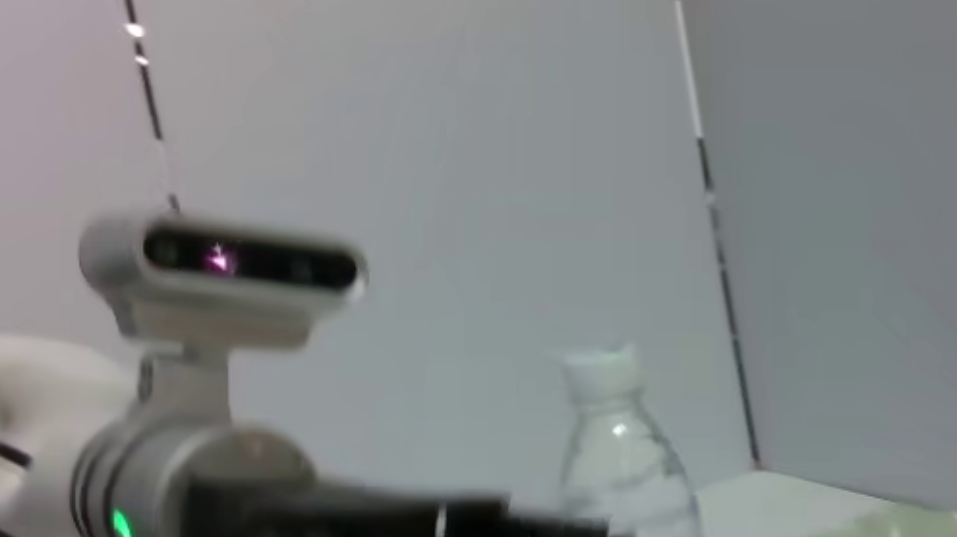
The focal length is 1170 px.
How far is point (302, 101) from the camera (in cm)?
85.0
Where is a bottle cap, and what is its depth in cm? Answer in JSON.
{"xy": [598, 375], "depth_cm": 48.3}
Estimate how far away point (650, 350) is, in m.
0.965
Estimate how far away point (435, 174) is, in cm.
89.0
